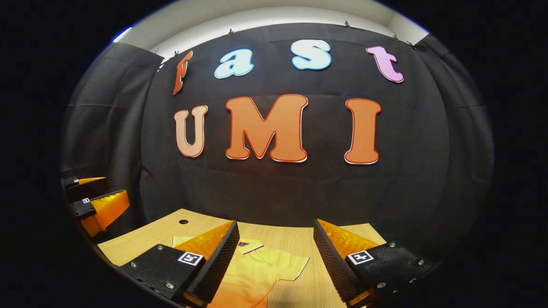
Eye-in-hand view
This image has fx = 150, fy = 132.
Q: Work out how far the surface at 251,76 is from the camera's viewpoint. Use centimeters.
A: 57.2 centimeters
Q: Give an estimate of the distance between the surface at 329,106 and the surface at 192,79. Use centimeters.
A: 72.5 centimeters
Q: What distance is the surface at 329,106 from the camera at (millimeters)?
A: 522 millimeters
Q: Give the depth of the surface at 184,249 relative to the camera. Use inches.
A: 2.9 inches
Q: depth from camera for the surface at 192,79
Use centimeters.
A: 62.9 centimeters
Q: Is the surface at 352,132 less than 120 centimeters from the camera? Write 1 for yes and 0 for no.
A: 1
